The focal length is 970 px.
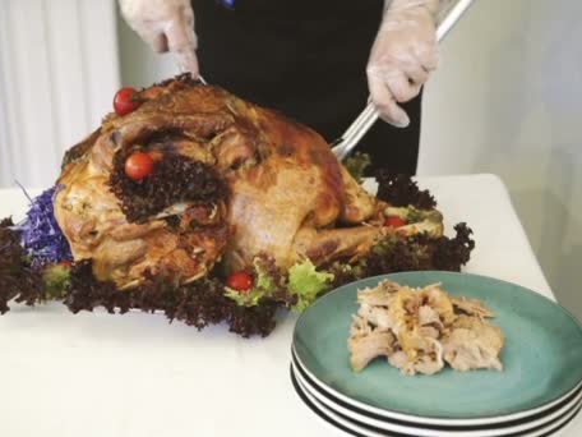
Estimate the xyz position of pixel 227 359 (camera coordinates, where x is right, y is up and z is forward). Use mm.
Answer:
(-66, -147, 1009)

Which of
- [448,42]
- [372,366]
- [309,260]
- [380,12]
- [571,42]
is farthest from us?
[448,42]

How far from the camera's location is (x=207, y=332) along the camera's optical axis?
106cm

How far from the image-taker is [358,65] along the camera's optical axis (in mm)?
1558

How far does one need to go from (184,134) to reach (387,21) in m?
0.36

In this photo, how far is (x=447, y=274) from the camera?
105 cm

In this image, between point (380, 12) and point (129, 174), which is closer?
point (129, 174)

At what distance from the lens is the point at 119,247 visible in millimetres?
1053

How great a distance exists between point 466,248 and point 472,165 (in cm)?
122

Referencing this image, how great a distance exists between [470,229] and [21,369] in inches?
21.5

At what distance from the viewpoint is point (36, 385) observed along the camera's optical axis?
97cm

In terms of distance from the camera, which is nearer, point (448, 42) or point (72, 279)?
point (72, 279)

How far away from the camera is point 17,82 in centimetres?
224

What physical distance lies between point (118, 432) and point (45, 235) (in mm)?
343

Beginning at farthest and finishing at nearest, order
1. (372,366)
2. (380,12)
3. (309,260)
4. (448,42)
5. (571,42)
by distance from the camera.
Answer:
(448,42)
(571,42)
(380,12)
(309,260)
(372,366)

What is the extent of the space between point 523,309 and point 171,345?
14.6 inches

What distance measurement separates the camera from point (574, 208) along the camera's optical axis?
6.03 feet

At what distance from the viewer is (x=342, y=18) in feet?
4.98

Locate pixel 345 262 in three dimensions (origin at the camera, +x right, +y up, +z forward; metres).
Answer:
(0.06, -0.05, 1.12)

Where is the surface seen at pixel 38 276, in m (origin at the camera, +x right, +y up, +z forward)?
(-0.28, -0.06, 1.08)

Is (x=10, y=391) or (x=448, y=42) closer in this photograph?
(x=10, y=391)

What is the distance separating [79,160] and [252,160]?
20 centimetres

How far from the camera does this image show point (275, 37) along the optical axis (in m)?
1.53
